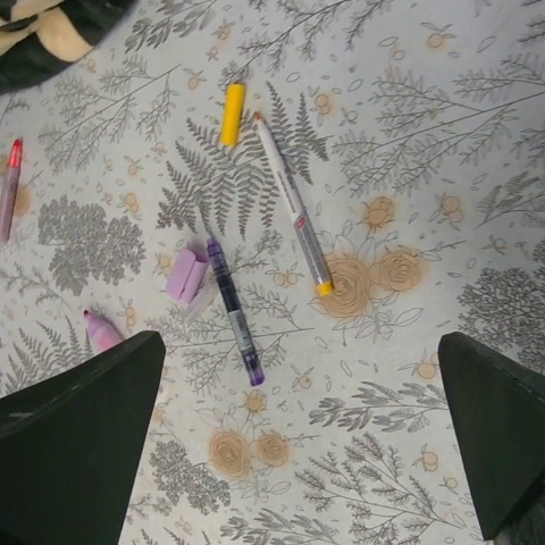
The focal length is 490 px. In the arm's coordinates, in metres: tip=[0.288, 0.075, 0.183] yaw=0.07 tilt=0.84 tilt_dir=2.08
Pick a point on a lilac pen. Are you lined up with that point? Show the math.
Lilac pen: at (9, 187)
Where the gripper would land if lowered vertically: (427, 272)
Gap right in the image: about -0.388 m
Gap up in the image: about 0.061 m
Image right, in the arm's axes = (cos(yaw), sin(yaw)) = (cos(0.07), sin(0.07)) = (0.998, 0.070)
Image up, in the arm's axes = (-sin(yaw), cos(yaw)) = (-0.070, 0.998)
Move = gap right * image right + gap up * image up = -0.388 * (0.998, 0.070) + 0.061 * (-0.070, 0.998) = (-0.391, 0.034) m
Target = tip + move = (0.288, 0.075) + (-0.391, 0.034) = (-0.103, 0.109) m
Distance to move = sqrt((-0.391)^2 + 0.034^2) = 0.392 m
Lined up (within 0.02 m)? 0.392 >= 0.02, so no
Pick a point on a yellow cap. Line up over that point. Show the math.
Yellow cap: at (236, 90)
Where the gripper would land if lowered vertically: (427, 272)
Gap right in the image: about -0.132 m
Gap up in the image: about 0.122 m
Image right, in the arm's axes = (cos(yaw), sin(yaw)) = (cos(0.07), sin(0.07)) = (0.998, 0.070)
Image up, in the arm's axes = (-sin(yaw), cos(yaw)) = (-0.070, 0.998)
Move = gap right * image right + gap up * image up = -0.132 * (0.998, 0.070) + 0.122 * (-0.070, 0.998) = (-0.140, 0.113) m
Target = tip + move = (0.288, 0.075) + (-0.140, 0.113) = (0.148, 0.188) m
Distance to move = sqrt((-0.140)^2 + 0.113^2) = 0.180 m
Lined up before moving (within 0.02 m)? 0.180 >= 0.02, so no
